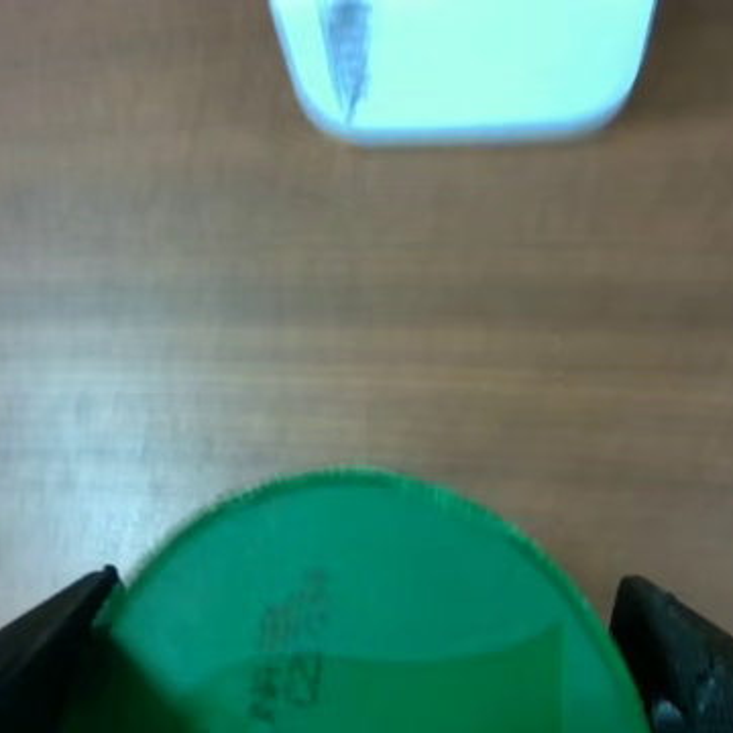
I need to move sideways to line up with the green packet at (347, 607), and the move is 0.2 cm left.
